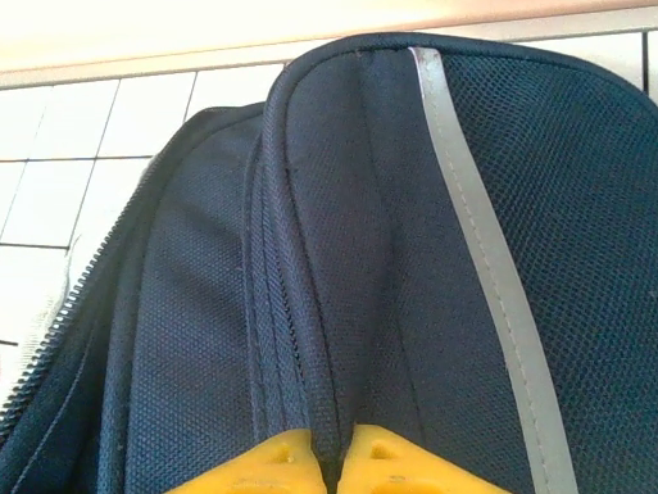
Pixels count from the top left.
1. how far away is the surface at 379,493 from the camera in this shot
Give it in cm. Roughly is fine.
7cm from the camera.
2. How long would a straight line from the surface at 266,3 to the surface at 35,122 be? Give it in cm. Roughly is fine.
Around 31cm, point to point.
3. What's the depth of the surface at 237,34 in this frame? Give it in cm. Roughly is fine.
The depth is 51cm.
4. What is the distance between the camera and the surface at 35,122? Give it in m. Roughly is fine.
Estimated at 0.58m.
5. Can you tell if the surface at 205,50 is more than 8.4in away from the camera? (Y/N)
Y
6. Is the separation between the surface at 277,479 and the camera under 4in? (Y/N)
Y
